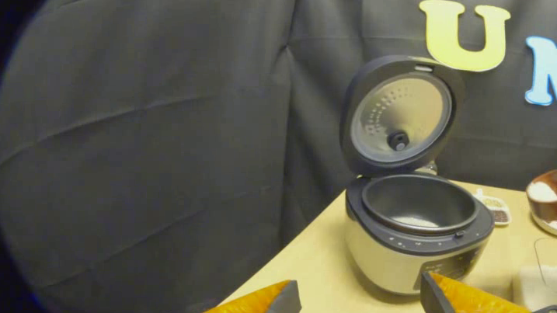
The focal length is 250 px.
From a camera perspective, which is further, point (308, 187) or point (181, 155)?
point (308, 187)

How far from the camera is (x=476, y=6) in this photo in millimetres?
528

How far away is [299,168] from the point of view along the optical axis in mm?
1156

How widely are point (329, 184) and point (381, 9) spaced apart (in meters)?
0.888

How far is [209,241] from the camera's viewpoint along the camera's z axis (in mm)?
867

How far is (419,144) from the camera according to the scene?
47.6 centimetres

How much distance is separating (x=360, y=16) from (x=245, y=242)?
45.17 inches

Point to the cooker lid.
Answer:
(402,116)

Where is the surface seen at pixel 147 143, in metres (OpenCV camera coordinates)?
(-0.400, -0.044, 0.668)

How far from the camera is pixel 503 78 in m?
0.565

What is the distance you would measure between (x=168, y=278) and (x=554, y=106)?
1.593 meters

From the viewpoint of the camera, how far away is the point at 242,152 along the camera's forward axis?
928 mm

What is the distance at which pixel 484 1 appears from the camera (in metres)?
0.500

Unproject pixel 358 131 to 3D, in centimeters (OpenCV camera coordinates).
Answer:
(14.9, -5.4, 44.9)

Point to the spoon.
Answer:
[555,195]

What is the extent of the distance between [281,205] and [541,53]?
1325mm

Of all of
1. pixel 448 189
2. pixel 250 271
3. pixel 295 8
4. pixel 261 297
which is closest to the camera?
pixel 261 297

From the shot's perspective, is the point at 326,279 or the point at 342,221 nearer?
the point at 326,279

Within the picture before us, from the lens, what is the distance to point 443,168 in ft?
2.658
